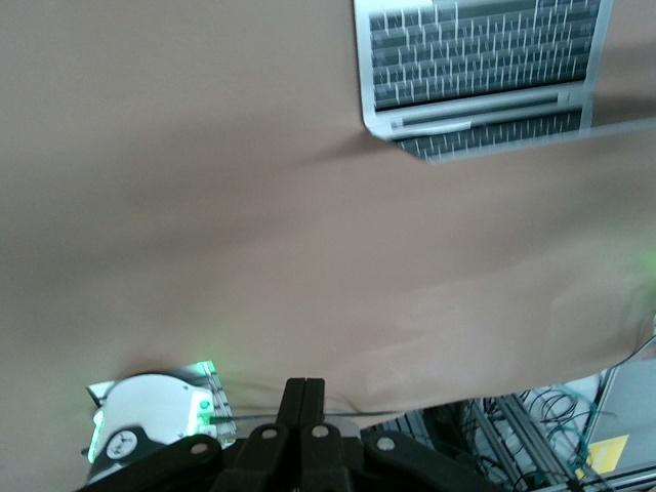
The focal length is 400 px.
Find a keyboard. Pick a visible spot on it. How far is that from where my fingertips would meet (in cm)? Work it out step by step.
Where the fingertips would meet: at (306, 400), depth: about 16.4 cm
Keyboard: at (443, 51), depth: about 45.3 cm
Ahead = object depth - fingertip depth = 45.3 - 16.4 = 28.9 cm
Right of the fingertips: about 13.9 cm
Down from the fingertips: about -29.0 cm
Straight-line distance = sqrt(ahead^2 + right^2 + down^2) = sqrt(28.9^2 + 13.9^2 + (-29.0)^2) = 43.2 cm
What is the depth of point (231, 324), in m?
0.607
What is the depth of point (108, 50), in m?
0.402
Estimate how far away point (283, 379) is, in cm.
68.7
